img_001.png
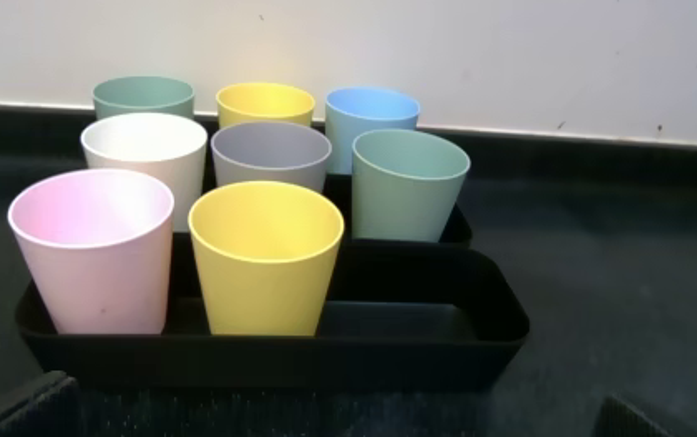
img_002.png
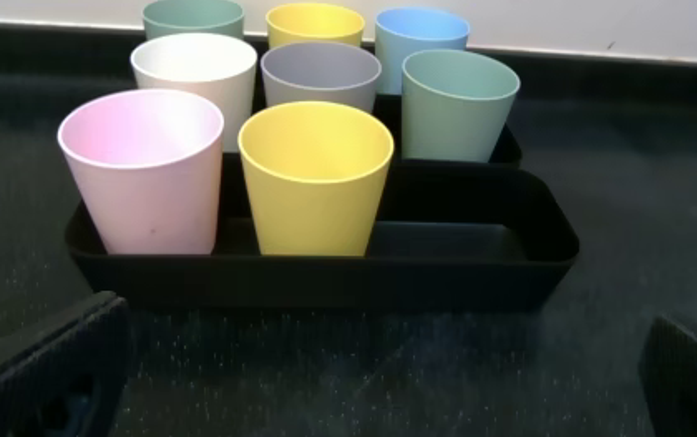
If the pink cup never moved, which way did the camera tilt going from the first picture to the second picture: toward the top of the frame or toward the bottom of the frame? Toward the bottom of the frame
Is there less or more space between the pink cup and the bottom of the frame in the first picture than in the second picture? Less
